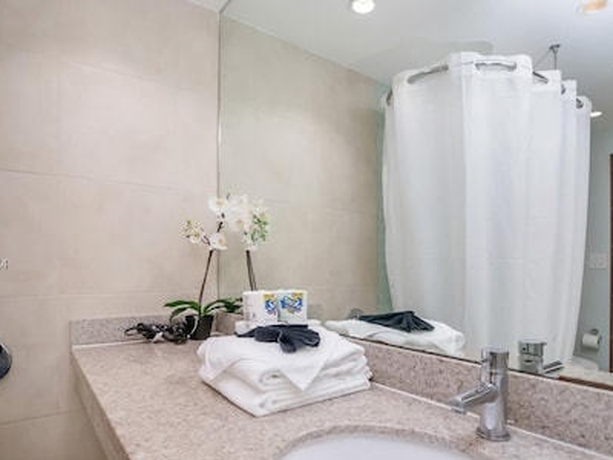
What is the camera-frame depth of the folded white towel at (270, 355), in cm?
80.1
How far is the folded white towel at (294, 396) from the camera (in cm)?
75.6
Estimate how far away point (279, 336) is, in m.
0.886
